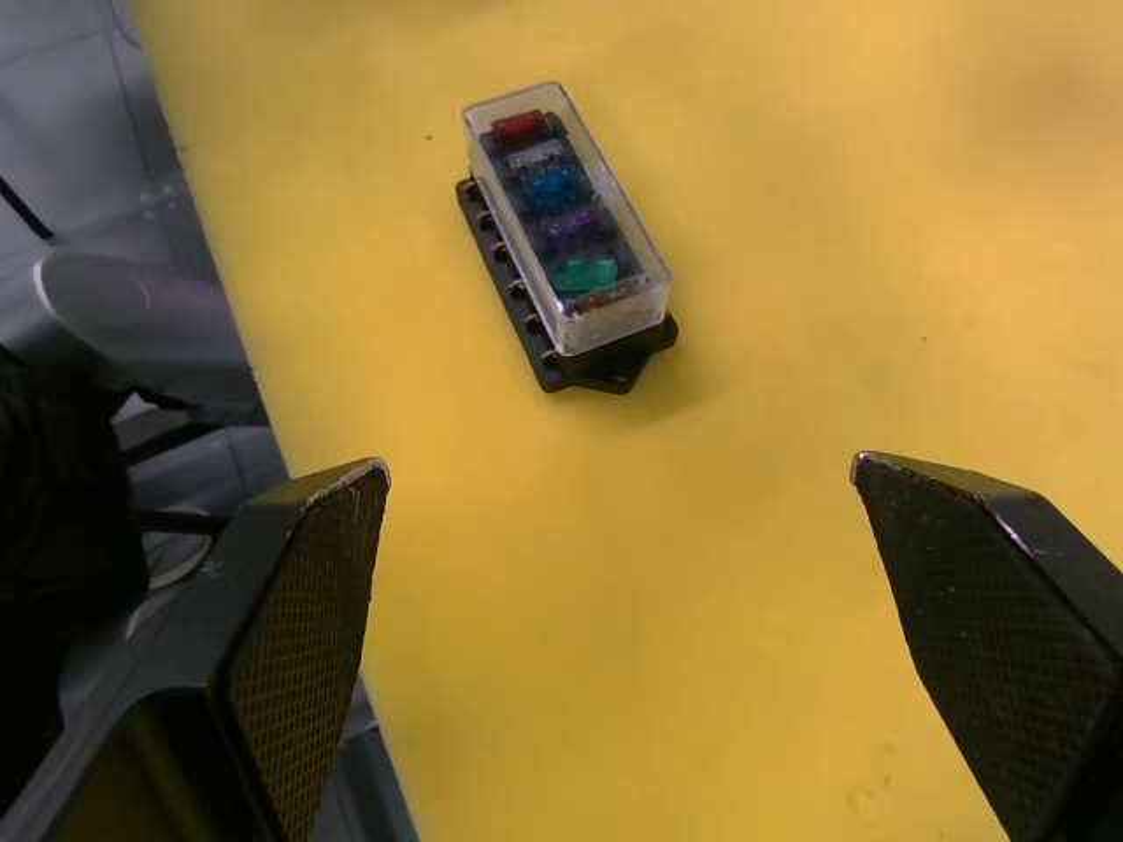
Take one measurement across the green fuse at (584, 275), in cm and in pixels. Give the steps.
Real size ≈ 1.8 cm
Edges: (558, 275), (616, 275)
Size in the image = 616 - 558 = 58 px
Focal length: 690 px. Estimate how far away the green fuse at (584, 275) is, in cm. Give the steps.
Depth = focal length · real size / size in the image = 690 · 1.8 / 58 = 21.4 cm
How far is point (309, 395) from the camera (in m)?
0.241
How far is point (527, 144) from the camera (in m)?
0.239
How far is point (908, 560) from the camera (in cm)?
9.1
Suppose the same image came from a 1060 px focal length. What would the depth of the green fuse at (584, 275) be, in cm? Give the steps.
Depth = focal length · real size / size in the image = 1060 · 1.8 / 58 = 32.9 cm
